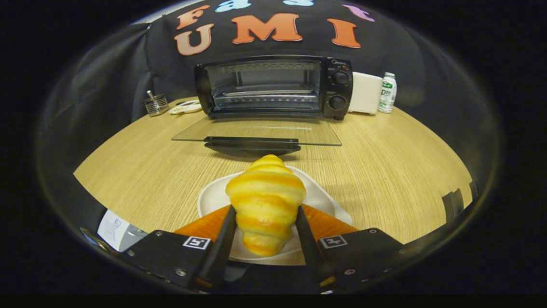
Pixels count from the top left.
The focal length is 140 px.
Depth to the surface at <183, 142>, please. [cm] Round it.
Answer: 29 centimeters.
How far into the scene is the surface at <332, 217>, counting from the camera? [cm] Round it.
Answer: 11 centimeters.
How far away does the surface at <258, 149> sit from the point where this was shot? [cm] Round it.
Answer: 22 centimeters.
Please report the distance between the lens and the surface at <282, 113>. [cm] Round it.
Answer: 38 centimeters.
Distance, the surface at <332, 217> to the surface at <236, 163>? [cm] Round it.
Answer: 18 centimeters.
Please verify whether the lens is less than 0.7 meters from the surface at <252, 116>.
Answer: Yep.
